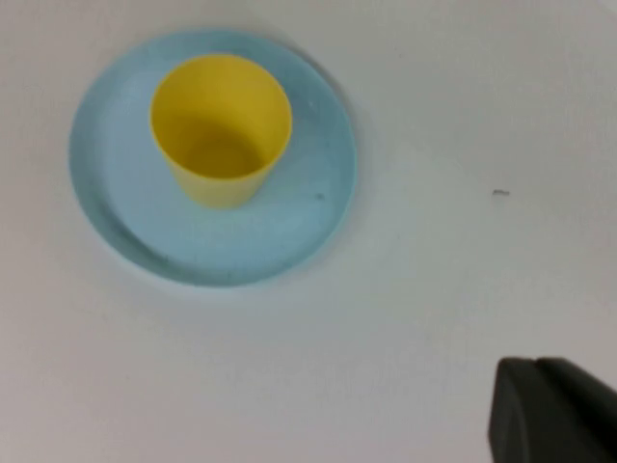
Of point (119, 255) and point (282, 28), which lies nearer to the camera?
Point (119, 255) is closer.

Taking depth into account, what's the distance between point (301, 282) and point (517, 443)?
31.8 cm

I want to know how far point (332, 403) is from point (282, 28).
It comes to 29.2 cm.

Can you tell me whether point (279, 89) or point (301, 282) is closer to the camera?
That's point (279, 89).

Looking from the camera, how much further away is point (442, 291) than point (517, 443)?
Close to 33.2 cm.

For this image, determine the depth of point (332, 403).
Close to 39.4 cm.

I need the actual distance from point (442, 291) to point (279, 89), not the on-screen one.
Just about 19.0 cm.

